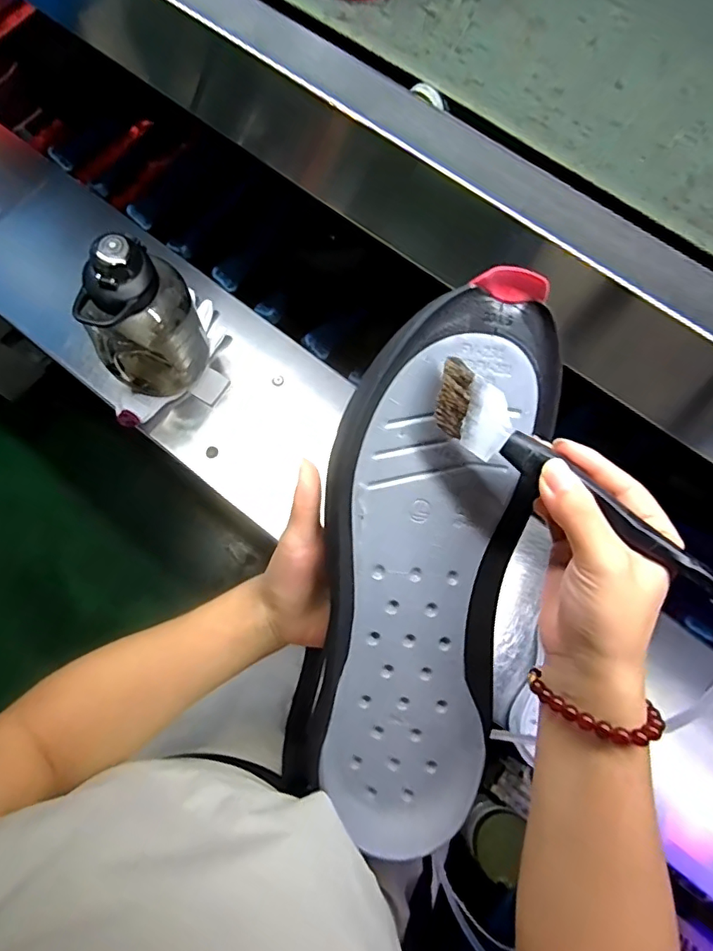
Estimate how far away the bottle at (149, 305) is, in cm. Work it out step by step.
Edge pixels: (95, 239), (187, 391)
Real size ≈ 21.6 cm
Size in the image = √((187 - 95)² + (391 - 239)²) = 178 px
Focal length ≈ 540 px
Depth = focal length × real size / size in the image = 540 × 21.6 / 178 = 65.5 cm
